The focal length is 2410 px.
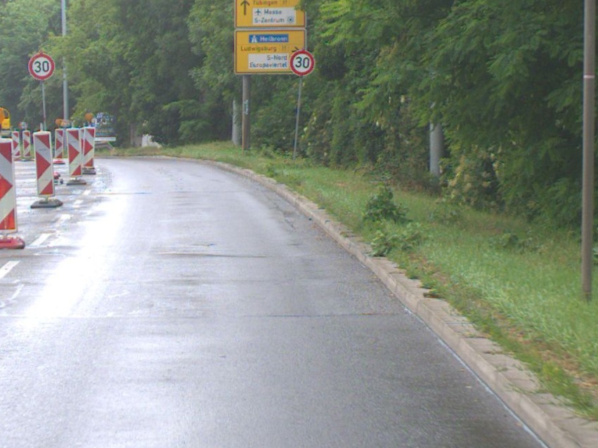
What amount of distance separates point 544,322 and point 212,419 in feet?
13.0

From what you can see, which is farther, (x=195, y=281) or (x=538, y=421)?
(x=195, y=281)

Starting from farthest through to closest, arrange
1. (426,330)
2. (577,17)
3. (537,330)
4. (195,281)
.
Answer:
(577,17) > (195,281) > (426,330) > (537,330)

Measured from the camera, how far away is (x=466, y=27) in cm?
3017

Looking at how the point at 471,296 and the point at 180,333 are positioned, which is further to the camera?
the point at 471,296

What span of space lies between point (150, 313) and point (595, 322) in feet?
14.3

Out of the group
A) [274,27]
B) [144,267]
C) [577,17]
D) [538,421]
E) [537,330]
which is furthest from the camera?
[274,27]

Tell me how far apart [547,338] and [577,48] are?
13.8 meters

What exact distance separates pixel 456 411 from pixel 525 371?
0.86 metres

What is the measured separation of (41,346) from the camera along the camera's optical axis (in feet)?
51.9

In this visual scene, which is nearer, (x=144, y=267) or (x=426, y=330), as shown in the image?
(x=426, y=330)

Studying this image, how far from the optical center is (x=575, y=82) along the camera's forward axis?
104ft

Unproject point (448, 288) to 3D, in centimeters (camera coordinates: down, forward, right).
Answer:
(51, 1912, 118)

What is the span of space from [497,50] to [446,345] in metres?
13.9

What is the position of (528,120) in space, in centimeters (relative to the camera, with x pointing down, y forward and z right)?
(-133, 3115, 296)

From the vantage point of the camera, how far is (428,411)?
12458mm

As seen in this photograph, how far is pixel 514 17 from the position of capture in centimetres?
2902

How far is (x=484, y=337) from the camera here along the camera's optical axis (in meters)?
15.3

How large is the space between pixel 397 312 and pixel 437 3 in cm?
1354

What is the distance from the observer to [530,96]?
29.8 m

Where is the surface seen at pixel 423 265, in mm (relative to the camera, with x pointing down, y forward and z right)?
(376, 21769, 1118)

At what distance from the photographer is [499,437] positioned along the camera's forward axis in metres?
11.5

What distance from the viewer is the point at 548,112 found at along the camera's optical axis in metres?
31.8
